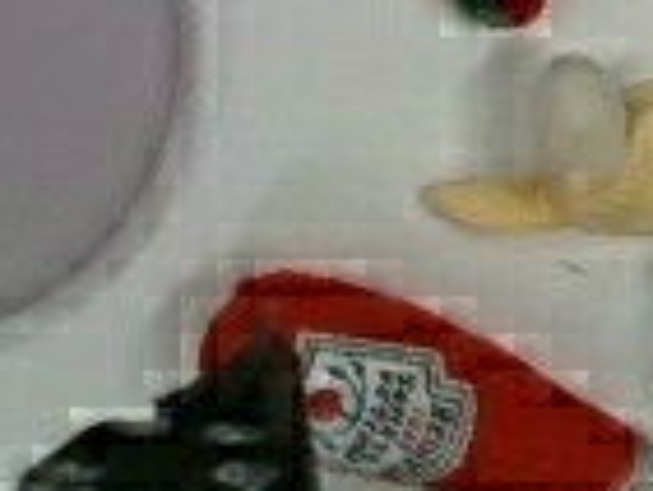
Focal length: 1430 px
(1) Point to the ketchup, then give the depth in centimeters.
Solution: [446, 414], 55.6 cm
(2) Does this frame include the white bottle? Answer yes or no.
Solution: no
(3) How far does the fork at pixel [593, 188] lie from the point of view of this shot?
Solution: I don't see a fork.
